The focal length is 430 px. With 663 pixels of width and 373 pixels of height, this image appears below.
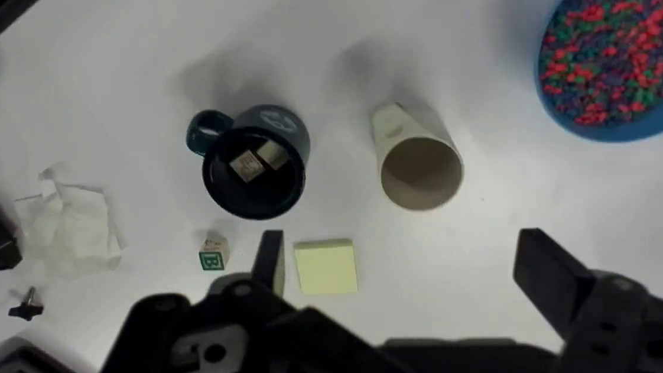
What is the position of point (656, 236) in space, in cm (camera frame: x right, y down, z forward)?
(40.4, 6.3, 55.0)

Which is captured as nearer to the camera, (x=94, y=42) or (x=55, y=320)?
(x=94, y=42)

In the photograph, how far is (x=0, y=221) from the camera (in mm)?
591

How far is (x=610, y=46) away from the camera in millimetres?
416

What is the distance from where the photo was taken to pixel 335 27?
17.67 inches

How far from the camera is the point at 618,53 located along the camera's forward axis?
42.0cm

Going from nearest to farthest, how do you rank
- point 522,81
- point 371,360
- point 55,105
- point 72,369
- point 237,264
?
point 371,360 → point 522,81 → point 55,105 → point 237,264 → point 72,369

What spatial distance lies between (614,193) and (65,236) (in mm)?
710

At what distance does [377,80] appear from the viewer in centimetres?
47.3

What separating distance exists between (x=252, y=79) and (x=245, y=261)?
0.257 meters

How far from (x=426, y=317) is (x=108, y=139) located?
1.618 ft

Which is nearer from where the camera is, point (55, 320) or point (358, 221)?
point (358, 221)

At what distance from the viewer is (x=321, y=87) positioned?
0.480 meters

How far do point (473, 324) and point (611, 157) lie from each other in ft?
0.965

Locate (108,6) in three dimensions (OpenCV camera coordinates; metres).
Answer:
(-0.234, -0.189, 0.451)

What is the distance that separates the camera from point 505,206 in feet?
1.767

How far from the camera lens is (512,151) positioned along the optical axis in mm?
504
